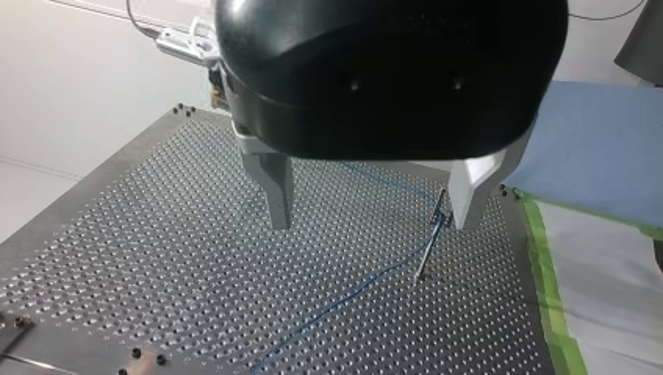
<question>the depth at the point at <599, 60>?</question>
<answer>151.5 cm</answer>
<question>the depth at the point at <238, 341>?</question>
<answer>59.9 cm</answer>
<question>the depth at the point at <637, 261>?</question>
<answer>96.4 cm</answer>
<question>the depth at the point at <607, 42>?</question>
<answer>148.7 cm</answer>
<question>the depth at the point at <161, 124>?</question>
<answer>103.0 cm</answer>
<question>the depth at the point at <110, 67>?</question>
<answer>161.2 cm</answer>
